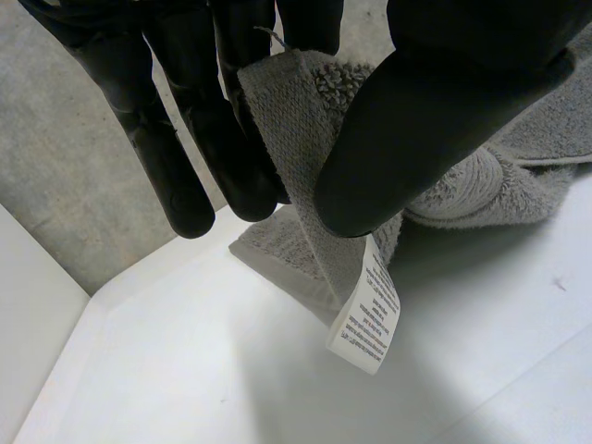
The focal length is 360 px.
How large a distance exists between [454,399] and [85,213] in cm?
60.5

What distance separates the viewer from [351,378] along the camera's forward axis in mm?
193

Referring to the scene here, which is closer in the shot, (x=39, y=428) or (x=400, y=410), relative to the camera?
(x=400, y=410)

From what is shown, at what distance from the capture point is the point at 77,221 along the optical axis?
58.8cm

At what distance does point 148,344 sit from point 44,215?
1.201 ft

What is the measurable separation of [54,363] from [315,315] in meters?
0.375

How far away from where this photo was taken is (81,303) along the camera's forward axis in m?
0.572

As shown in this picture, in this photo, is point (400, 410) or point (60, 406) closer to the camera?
point (400, 410)

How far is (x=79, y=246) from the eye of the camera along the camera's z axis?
600mm

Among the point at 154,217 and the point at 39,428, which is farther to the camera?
the point at 154,217

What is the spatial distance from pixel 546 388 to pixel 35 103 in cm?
66.4

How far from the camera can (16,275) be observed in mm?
477

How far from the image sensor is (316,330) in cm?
24.1

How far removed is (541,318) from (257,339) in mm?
179

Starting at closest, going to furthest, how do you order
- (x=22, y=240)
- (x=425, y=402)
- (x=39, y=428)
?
(x=425, y=402) → (x=39, y=428) → (x=22, y=240)

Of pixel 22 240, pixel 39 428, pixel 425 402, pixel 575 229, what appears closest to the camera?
pixel 425 402

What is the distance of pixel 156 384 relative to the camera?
28.5cm

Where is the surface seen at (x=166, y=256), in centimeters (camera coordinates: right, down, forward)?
(-20.5, 5.0, 56.8)

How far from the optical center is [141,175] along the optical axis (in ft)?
1.952

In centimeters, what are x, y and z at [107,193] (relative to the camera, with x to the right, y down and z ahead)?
(-30.8, -5.1, 58.9)

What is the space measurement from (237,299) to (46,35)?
1.591ft

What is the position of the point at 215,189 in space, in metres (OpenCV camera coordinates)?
(-0.140, -0.062, 0.631)

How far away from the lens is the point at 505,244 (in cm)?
21.7
